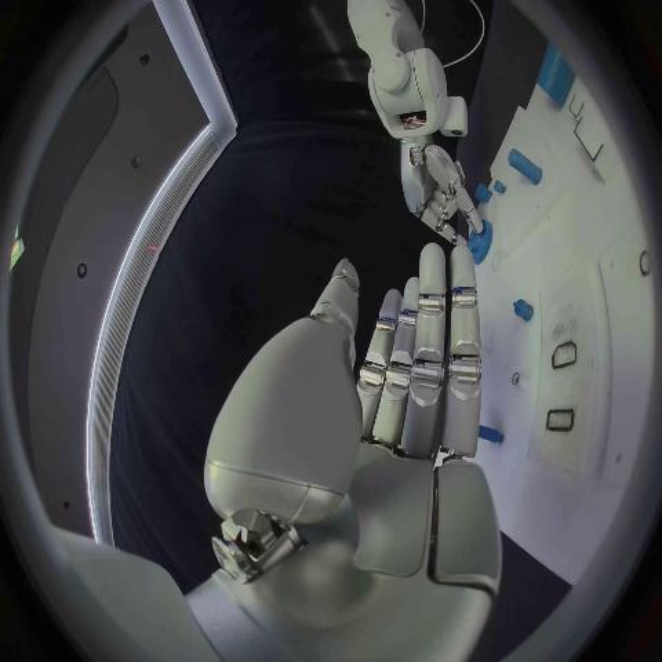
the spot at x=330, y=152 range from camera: 32 in
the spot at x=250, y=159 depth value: 35 in
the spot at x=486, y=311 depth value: 8 in
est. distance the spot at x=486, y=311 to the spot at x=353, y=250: 21 in
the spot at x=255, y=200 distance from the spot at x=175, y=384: 31 in
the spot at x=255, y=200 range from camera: 31 in
